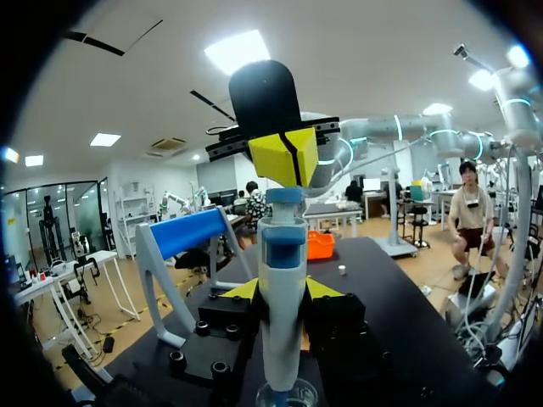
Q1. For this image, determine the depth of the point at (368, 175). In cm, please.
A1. Around 506.3 cm.

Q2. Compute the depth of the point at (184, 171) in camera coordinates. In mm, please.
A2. Roughly 5645 mm.

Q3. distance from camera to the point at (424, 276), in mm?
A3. Its depth is about 1442 mm.

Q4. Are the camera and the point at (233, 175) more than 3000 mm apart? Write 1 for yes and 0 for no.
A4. 1

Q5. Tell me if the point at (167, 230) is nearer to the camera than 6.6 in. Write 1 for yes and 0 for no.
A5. 0

